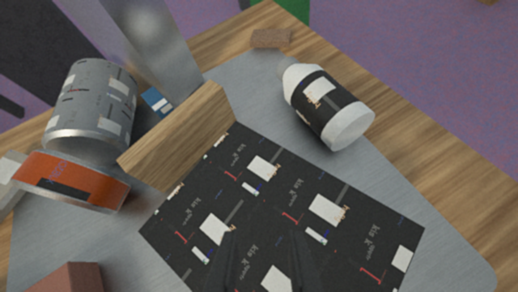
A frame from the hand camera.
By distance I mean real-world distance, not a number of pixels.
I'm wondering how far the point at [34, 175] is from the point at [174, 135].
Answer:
0.107 m
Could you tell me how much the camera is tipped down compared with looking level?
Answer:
60 degrees
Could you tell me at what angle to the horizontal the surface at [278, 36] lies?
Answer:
0 degrees
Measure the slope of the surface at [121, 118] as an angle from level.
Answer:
86 degrees
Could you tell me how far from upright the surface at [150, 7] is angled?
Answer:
0 degrees
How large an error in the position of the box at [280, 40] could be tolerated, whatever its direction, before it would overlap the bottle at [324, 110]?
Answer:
0.063 m
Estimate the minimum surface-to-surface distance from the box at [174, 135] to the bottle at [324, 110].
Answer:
0.060 m
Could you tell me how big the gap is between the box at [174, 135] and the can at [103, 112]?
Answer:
0.041 m
